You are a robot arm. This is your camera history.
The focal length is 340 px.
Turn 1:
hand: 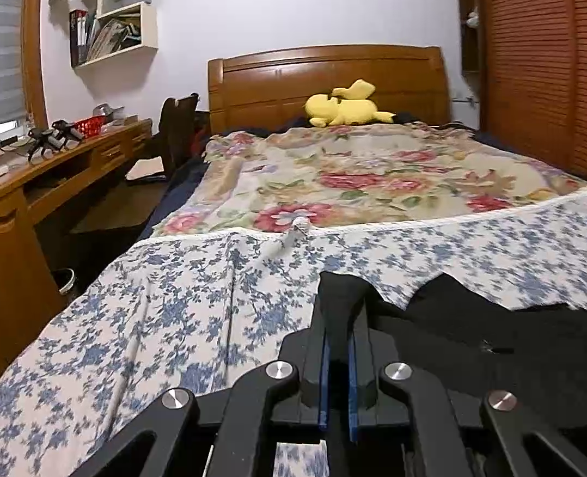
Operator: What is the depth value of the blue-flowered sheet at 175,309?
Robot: 0.516 meters.
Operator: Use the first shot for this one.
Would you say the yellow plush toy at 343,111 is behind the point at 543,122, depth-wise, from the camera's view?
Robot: Yes.
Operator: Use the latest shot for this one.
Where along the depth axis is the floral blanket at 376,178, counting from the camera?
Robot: 0.991 meters.
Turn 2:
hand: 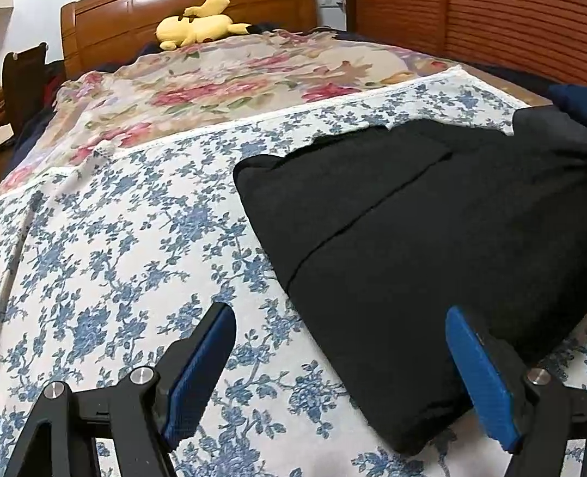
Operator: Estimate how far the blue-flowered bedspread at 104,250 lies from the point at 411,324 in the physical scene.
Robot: 0.347 meters.
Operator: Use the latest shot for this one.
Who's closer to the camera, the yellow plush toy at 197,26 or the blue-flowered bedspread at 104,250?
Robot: The blue-flowered bedspread.
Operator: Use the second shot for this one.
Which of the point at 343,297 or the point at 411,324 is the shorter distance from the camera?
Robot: The point at 411,324.
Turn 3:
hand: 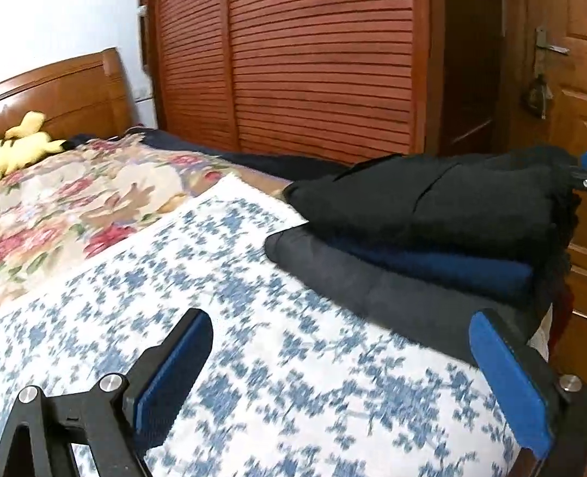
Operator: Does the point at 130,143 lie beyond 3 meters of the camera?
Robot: No.
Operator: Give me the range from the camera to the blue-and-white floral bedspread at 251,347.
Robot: 0.387 meters.
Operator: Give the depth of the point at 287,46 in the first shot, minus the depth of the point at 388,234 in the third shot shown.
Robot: 1.318 meters.
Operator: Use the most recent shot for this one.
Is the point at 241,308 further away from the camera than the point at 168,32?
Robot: No.
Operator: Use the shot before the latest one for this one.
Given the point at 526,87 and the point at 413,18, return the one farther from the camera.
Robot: The point at 413,18.
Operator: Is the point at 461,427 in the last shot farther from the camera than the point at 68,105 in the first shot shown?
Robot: No.
